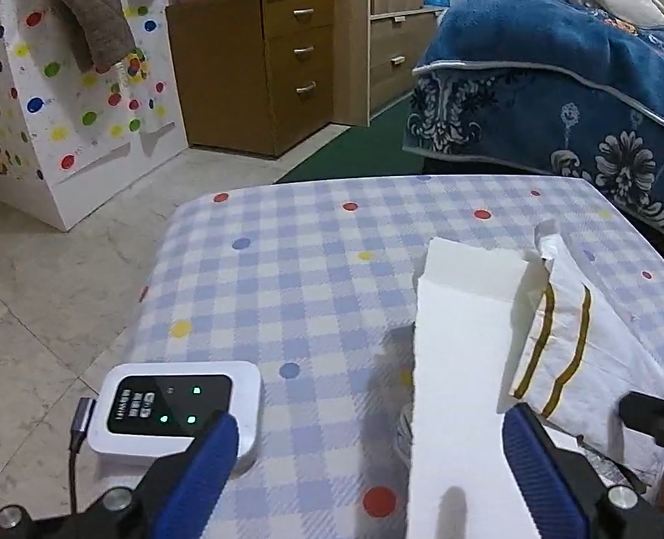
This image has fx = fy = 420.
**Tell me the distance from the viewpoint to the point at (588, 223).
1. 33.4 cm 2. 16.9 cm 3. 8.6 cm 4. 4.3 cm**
1

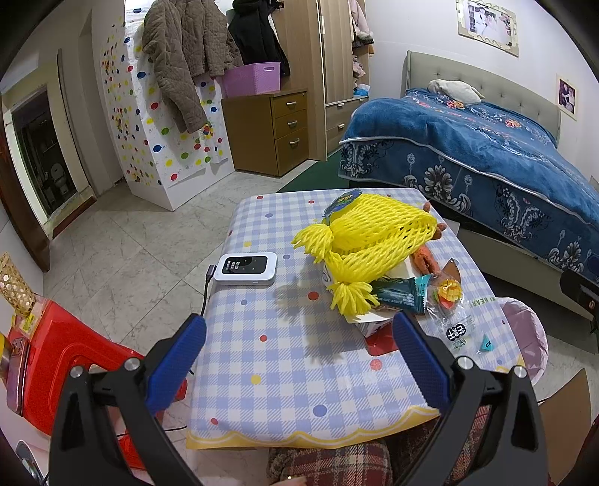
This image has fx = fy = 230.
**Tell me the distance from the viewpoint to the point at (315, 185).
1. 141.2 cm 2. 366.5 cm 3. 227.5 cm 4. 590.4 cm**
1

